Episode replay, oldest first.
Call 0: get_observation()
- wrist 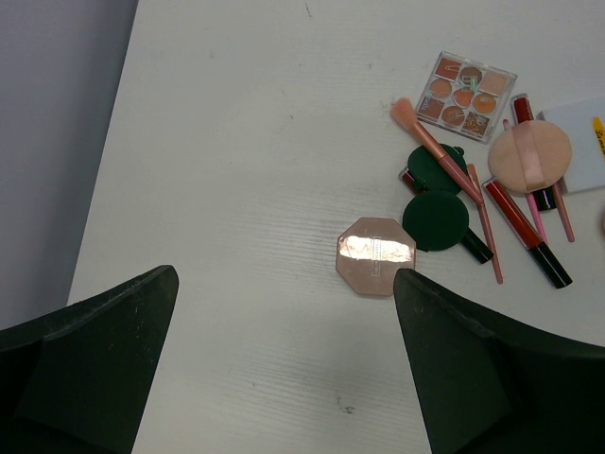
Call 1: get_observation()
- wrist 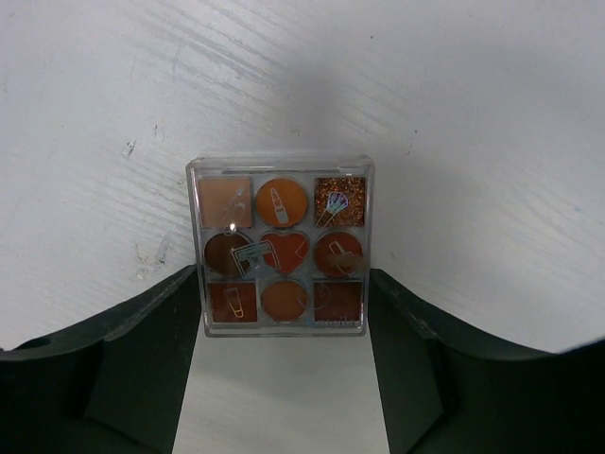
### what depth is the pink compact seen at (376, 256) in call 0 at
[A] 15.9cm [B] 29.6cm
B

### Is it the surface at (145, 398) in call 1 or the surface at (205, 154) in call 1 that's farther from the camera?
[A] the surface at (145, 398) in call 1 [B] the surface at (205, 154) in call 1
B

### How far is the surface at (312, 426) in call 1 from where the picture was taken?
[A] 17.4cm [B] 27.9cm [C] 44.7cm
A

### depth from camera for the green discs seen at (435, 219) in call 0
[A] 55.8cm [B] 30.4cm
B

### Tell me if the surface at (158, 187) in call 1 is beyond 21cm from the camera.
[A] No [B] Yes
A

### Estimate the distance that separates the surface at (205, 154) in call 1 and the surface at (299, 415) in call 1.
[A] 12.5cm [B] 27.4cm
A

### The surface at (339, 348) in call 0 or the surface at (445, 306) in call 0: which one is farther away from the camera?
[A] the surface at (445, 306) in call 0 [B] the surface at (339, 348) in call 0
B

